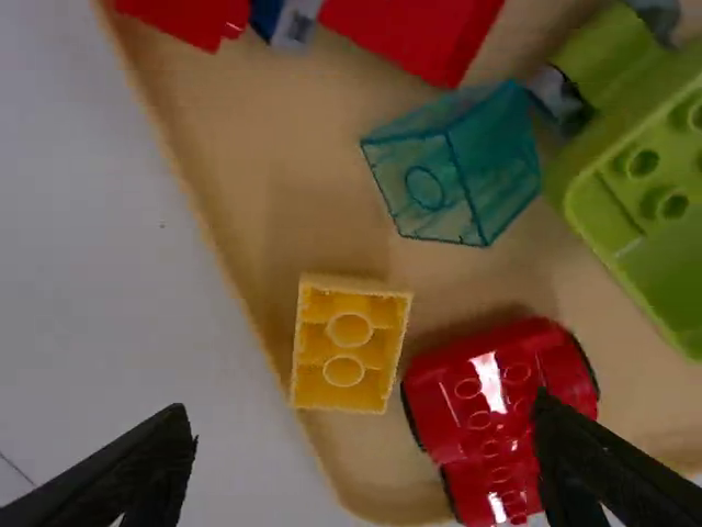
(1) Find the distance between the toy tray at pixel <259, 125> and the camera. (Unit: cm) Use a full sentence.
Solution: Relative to the camera, the toy tray at pixel <259, 125> sits at a depth of 12.3 cm.
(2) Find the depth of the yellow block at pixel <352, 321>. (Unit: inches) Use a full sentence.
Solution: The yellow block at pixel <352, 321> is at a depth of 5.2 in.
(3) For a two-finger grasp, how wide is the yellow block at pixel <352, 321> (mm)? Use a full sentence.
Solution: The span of the yellow block at pixel <352, 321> from edge to edge is 32 mm.
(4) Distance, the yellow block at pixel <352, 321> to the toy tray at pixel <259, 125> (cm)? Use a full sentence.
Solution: In the real scene, the yellow block at pixel <352, 321> and the toy tray at pixel <259, 125> are separated by 6.4 cm, point to point.
